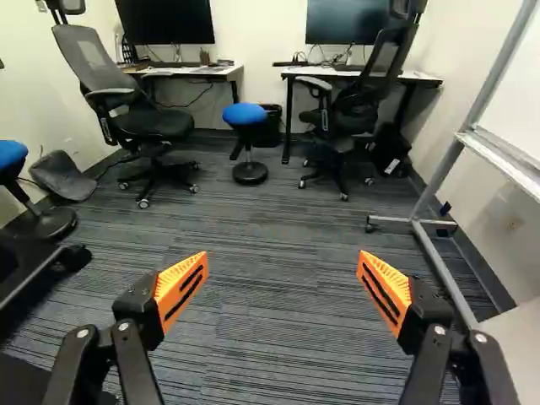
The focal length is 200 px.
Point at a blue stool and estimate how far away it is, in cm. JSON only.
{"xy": [246, 118], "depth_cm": 138.4}
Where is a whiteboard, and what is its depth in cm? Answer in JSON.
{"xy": [501, 114], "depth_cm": 74.6}
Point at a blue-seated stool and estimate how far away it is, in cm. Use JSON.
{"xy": [49, 224], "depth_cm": 127.8}
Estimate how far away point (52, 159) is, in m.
1.432
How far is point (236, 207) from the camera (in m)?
1.549
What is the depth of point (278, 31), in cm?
182.7
